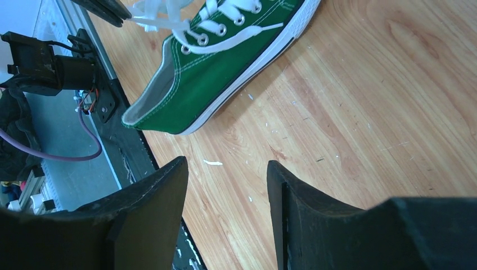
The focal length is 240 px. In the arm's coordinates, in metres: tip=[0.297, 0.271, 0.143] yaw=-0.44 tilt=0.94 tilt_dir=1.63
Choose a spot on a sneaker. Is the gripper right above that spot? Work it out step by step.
Sneaker: pixel (221, 46)
Going straight down, the gripper lands at: (298, 140)
Gap right in the picture: about -0.047 m
Gap up in the picture: about 0.090 m
Picture right, in the arm's axes = (cos(yaw), sin(yaw)) = (cos(-0.44), sin(-0.44)) = (0.905, -0.426)
Picture up, in the arm's axes = (-sin(yaw), cos(yaw)) = (0.426, 0.905)
Move = gap right * picture right + gap up * picture up = -0.047 * (0.905, -0.426) + 0.090 * (0.426, 0.905) = (-0.004, 0.101) m
Goal = tip + move = (0.297, 0.271) + (-0.004, 0.101) = (0.293, 0.372) m
Length of the move = sqrt((-0.004)^2 + 0.101^2) = 0.101 m
Lined up (within 0.02 m)? 0.101 >= 0.02, so no
